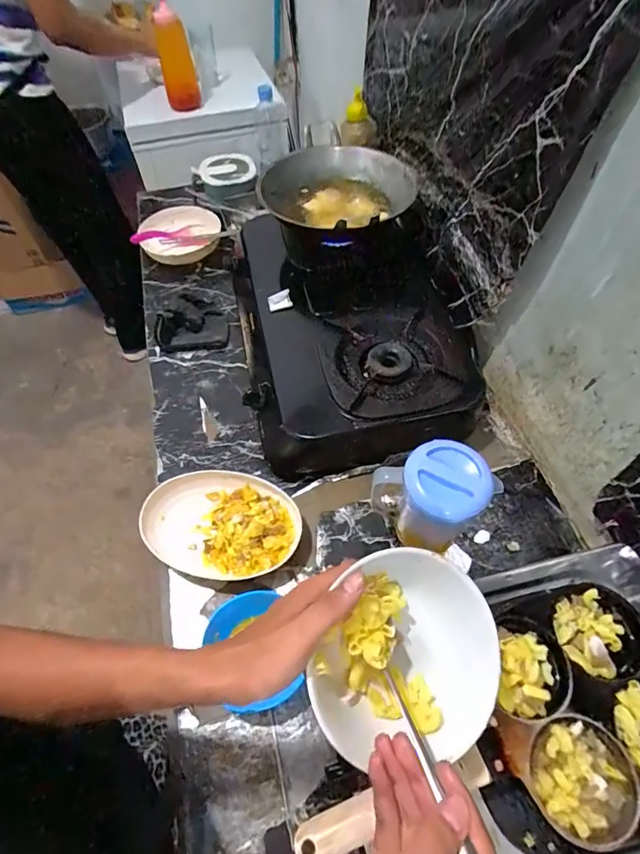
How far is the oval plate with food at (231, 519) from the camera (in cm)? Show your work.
Opposite edges: (138, 523), (302, 523)
Actual size ≈ 24.8 cm
Size in pixels = 302 - 138 = 164 px
Focal length ≈ 450 px
Distance from the camera = focal length * actual size / size in pixels = 450 * 24.8 / 164 = 68.0 cm
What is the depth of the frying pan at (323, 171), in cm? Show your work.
Opposite edges: (260, 202), (413, 171)
Actual size ≈ 31.0 cm
Size in pixels = sqrt((413 - 260)^2 + (202 - 171)^2) = 156 px
Distance from the camera = focal length * actual size / size in pixels = 450 * 31.0 / 156 = 89.4 cm
